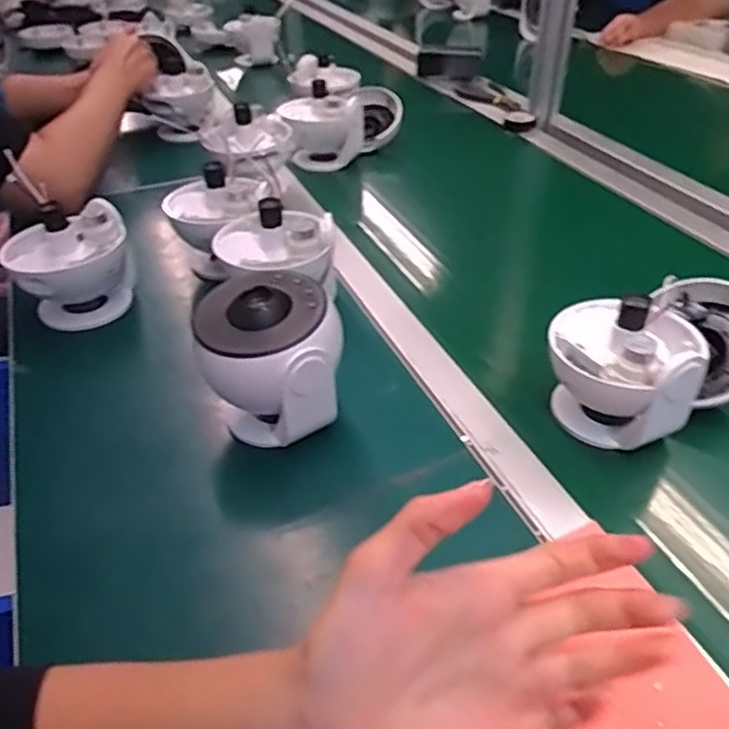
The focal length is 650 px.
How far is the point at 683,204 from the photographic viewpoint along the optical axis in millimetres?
1013

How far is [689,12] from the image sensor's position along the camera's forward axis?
164.3 cm

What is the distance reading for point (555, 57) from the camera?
1071mm

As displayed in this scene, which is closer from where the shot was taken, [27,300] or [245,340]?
[245,340]

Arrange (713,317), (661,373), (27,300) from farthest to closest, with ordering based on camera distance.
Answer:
(27,300), (713,317), (661,373)

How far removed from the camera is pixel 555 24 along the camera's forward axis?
1052 mm

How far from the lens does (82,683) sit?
273 mm

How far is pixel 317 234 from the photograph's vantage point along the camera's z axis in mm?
642

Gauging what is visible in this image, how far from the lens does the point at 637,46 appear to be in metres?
1.516

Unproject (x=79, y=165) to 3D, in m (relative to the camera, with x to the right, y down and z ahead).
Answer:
(-0.415, -0.288, 0.983)

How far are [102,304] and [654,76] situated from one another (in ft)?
4.631

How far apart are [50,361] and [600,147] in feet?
3.038

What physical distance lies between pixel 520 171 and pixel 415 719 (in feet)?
3.993

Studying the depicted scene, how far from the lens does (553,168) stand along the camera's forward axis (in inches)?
50.30

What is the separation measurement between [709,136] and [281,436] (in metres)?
1.568

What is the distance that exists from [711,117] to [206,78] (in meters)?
1.223

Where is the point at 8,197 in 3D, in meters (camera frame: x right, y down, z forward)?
(-0.443, -0.207, 0.840)

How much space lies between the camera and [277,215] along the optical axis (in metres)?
0.647

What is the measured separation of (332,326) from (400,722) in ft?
1.080

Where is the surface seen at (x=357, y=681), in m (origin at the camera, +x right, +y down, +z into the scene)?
(-0.002, 0.110, 0.222)

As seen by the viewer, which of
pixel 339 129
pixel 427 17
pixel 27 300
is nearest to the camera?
pixel 27 300

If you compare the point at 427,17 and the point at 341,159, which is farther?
the point at 427,17

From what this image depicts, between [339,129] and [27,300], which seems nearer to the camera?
[27,300]
